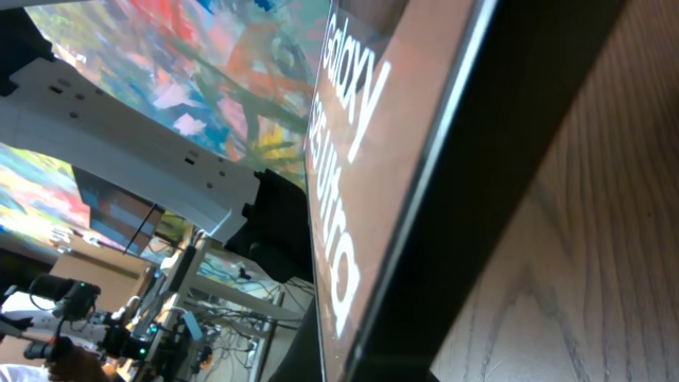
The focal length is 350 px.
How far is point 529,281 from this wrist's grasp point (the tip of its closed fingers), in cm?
20.4

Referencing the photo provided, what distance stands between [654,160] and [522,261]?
0.335 feet

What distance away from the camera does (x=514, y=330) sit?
9.26 inches

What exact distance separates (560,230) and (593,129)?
83 mm

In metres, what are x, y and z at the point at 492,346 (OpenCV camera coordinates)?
(0.111, 0.111, 0.242)

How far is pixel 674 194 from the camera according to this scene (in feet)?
0.646

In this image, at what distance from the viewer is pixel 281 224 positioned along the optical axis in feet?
1.085

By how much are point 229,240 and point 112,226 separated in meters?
2.188

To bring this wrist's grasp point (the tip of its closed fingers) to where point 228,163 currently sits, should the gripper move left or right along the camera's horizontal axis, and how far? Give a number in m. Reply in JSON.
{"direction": "left", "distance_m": 0.100}

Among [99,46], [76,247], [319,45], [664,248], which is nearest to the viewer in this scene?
[664,248]

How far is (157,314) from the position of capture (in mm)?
1382

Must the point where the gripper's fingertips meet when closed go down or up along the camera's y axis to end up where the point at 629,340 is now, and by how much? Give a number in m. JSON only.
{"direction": "down", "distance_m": 0.046}

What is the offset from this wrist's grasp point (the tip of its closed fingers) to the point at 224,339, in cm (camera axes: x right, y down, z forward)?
(-95.1, 123.7, 281.7)

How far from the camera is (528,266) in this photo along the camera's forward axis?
24.8 cm

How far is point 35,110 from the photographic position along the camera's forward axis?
0.235m

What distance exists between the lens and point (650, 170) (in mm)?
212

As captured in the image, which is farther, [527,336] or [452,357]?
[452,357]

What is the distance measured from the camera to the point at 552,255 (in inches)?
9.37

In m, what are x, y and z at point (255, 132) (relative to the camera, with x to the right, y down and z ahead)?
(-0.284, -0.200, 1.203)

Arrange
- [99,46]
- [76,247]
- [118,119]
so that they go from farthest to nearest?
1. [76,247]
2. [99,46]
3. [118,119]

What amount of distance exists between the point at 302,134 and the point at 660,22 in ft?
3.173

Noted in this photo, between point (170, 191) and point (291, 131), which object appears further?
point (291, 131)

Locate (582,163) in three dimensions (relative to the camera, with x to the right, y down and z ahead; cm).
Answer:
(18.1, -1.9, 25.0)

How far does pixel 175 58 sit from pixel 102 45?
0.239 meters

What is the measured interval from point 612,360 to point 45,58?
16.57 inches

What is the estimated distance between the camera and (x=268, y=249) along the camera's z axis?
32.4 cm

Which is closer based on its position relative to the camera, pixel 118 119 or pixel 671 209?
pixel 671 209
